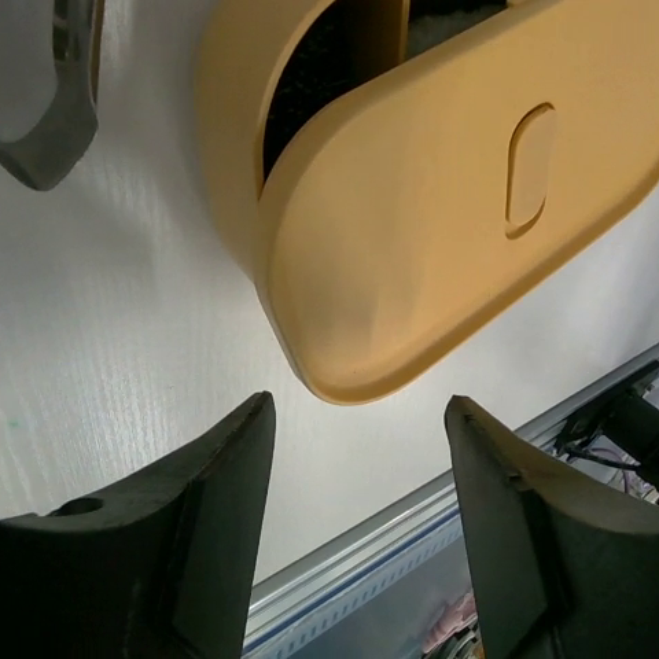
Prompt: Teleop check — nudging the hand 10 cm forward, would it still be short of the lid seen at x=479, y=194? (yes/no)
Response: No

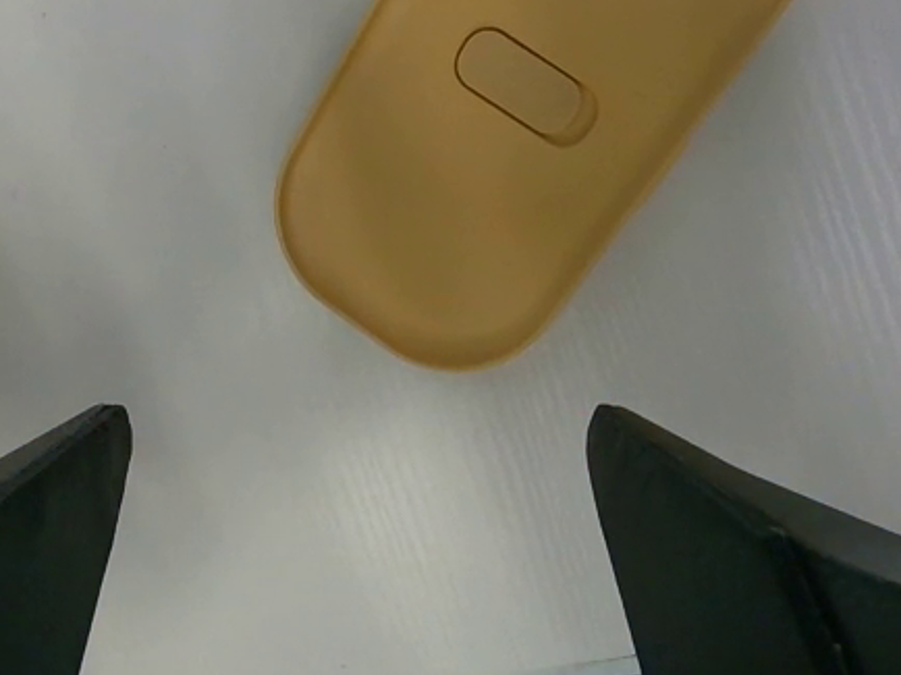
Prompt: Teleop check — nudging the hand 25 cm forward, would it still be short of the lid seen at x=555, y=71? (yes/no)
Response: No

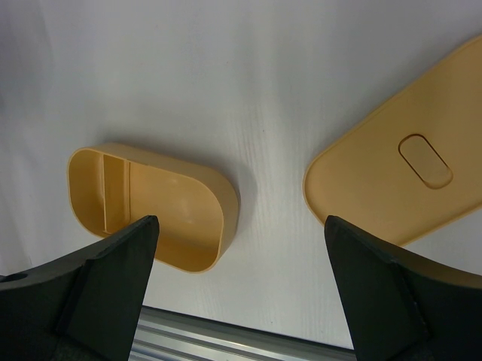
Prompt: Teleop check — nudging the hand 4 cm forward, would it still be short of the lid seen at x=399, y=180? (yes/no)
Response: Yes

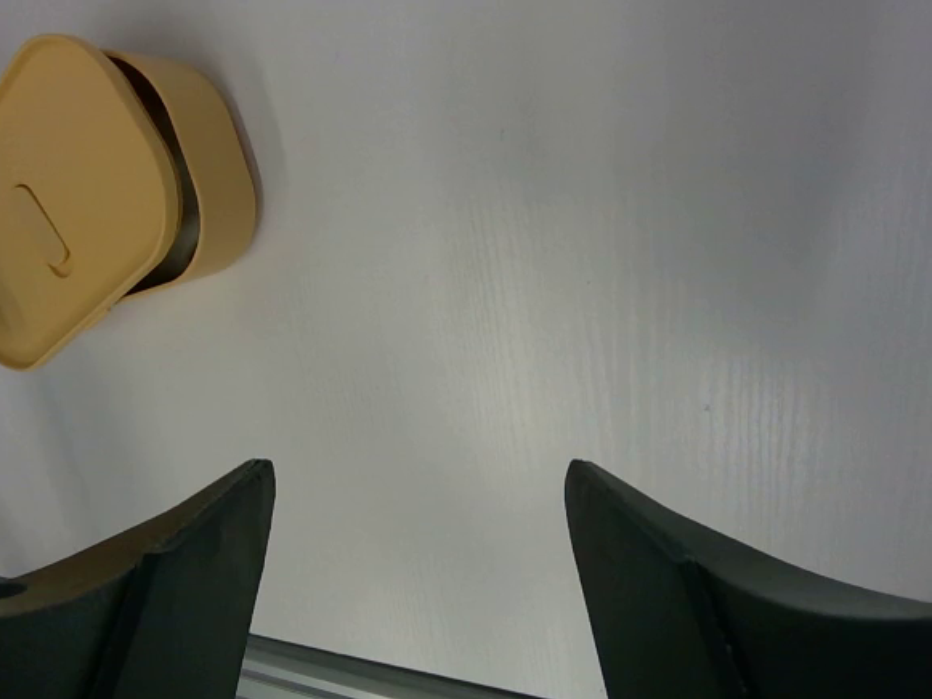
Prompt: Teleop check — nudging the hand 10 cm forward, would it still be short of the box seen at x=212, y=178? (yes/no)
Response: Yes

